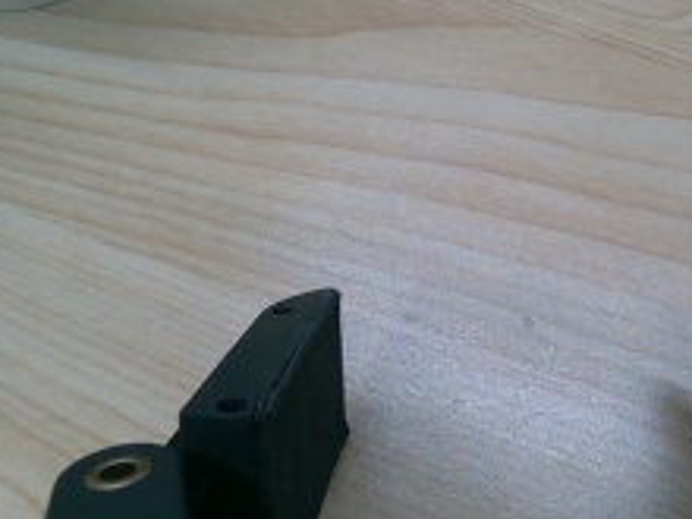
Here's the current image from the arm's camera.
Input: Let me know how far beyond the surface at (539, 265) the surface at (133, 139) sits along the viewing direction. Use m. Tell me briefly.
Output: Roughly 0.030 m farther from the camera.
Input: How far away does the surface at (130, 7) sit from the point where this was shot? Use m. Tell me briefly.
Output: Maybe 0.173 m.
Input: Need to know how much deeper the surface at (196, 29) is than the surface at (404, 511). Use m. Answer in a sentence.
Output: It's 0.068 m farther away.
